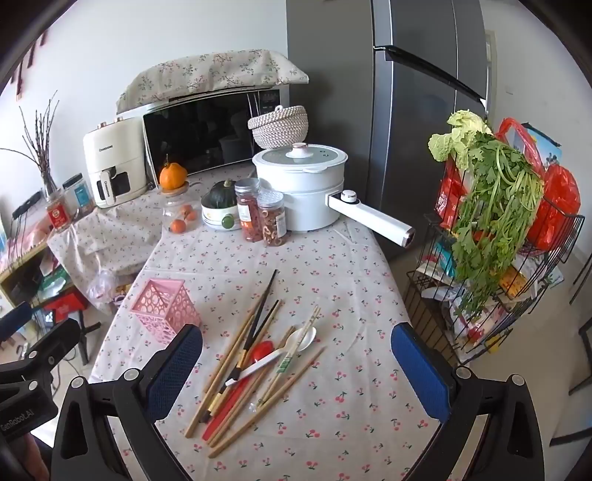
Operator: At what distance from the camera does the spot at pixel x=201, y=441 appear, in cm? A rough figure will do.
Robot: around 21 centimeters
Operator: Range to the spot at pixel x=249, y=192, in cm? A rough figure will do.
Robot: around 47 centimeters
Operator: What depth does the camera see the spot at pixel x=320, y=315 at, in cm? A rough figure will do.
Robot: around 39 centimeters
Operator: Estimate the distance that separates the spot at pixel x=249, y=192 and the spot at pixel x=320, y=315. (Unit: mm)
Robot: around 294 millimeters
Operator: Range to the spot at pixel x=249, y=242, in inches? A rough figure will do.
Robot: around 22 inches
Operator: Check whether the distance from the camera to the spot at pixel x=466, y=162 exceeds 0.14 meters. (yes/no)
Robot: yes
